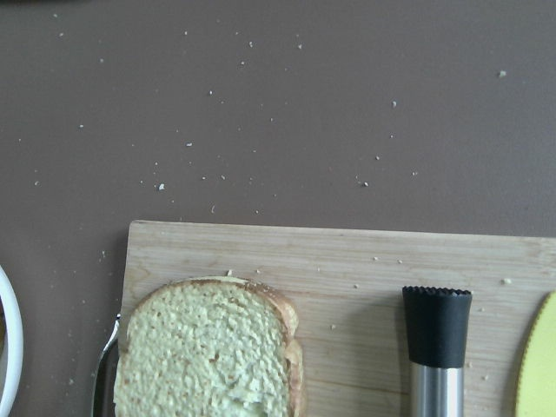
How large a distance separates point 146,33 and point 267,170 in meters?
0.15

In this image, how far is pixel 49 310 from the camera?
0.30 metres

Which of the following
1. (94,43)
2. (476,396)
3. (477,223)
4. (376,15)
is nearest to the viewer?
(476,396)

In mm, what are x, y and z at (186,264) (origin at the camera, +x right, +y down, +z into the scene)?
(-60, 37, 259)

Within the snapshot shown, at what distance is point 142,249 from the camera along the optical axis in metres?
0.27

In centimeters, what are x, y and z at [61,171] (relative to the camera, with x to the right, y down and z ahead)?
(-17.2, -2.8, 31.7)

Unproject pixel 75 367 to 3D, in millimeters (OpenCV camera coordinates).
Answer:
(-148, 116, 290)

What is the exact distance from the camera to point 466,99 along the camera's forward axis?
0.24 m

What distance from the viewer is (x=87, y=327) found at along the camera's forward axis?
292mm

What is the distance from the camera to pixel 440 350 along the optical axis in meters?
0.19

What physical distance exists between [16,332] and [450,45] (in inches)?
13.93

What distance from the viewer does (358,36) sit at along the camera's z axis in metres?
0.27

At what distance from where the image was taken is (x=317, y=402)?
0.23m

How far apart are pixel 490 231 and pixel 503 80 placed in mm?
91

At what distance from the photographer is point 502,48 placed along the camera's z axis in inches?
9.54

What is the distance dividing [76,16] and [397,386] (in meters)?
0.36

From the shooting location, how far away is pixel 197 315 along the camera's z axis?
23.3cm

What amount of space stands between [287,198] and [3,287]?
0.715 feet

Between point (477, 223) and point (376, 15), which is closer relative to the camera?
point (477, 223)

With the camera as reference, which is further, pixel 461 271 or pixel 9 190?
pixel 9 190

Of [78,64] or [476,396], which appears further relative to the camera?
[78,64]

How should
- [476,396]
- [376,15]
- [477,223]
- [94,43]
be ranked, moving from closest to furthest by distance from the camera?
[476,396], [477,223], [376,15], [94,43]

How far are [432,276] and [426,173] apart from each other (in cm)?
6.3
